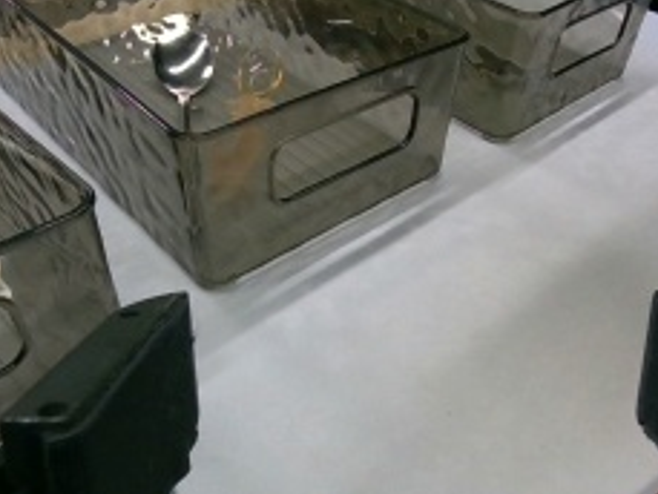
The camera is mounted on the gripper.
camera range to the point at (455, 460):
0.210 m
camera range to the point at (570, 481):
0.205 m
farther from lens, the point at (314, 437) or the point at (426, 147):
the point at (426, 147)
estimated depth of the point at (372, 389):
0.233 m
